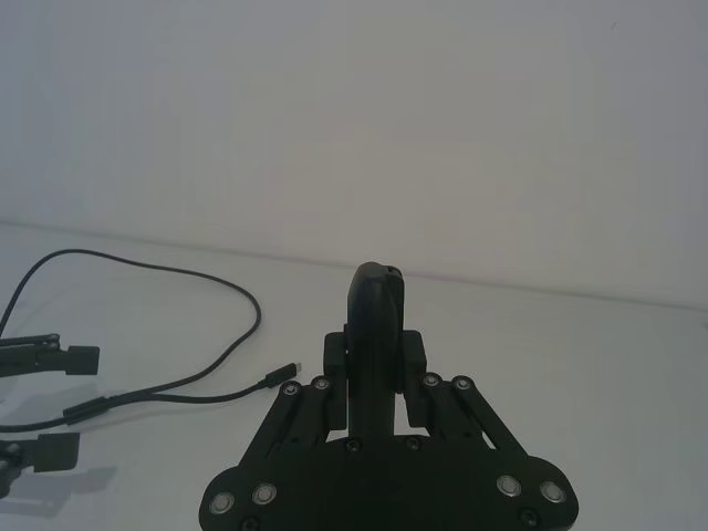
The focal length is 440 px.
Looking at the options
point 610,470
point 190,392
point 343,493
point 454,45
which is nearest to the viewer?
point 343,493

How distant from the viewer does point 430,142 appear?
47.8 cm

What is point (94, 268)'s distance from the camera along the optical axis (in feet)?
1.713

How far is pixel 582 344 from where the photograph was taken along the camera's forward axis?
40.2cm

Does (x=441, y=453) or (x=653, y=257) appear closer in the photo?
(x=441, y=453)

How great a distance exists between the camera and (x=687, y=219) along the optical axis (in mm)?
459

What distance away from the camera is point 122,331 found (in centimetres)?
42.4

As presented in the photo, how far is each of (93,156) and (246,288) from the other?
282mm

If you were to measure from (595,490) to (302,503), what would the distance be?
0.845ft

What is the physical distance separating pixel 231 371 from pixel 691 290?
1.672ft

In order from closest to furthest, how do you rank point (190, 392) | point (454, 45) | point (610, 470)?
1. point (610, 470)
2. point (190, 392)
3. point (454, 45)

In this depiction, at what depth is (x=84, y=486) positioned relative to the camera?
28.0 cm

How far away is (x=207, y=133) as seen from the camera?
1.729ft

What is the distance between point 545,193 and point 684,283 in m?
0.193

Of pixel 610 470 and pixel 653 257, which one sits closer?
pixel 610 470

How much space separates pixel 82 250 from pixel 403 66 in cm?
44.5

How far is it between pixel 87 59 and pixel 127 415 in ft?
1.350

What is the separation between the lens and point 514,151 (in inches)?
18.30

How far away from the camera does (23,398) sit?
1.133 ft

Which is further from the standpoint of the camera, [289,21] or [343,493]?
[289,21]

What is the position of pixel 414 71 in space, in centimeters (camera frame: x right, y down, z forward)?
(5.9, -19.8, 44.2)

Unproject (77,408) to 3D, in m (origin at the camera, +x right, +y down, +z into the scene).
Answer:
(-0.214, 0.110, 0.330)

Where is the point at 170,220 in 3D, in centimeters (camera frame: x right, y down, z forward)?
(-25.8, -6.3, 60.4)
